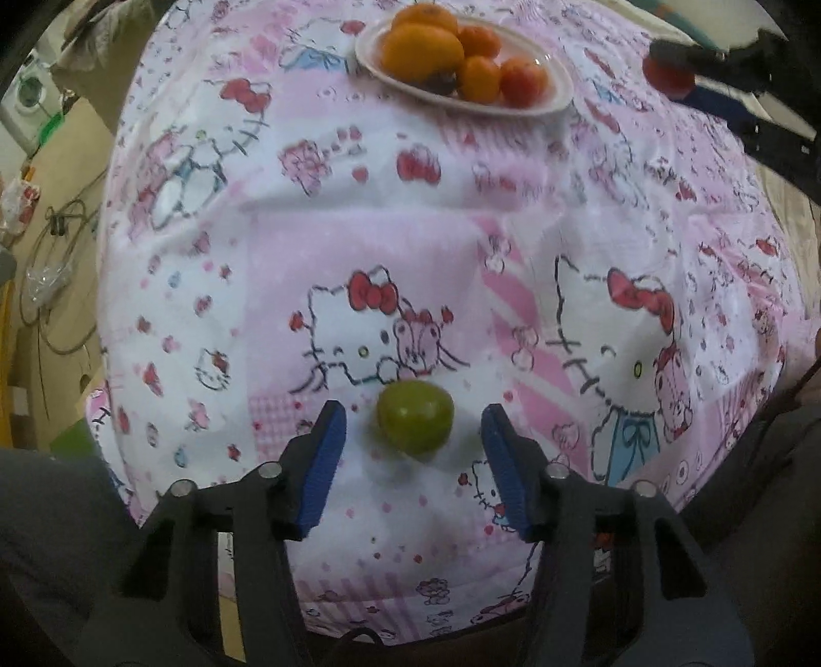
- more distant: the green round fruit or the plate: The plate.
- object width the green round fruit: 3.1 cm.
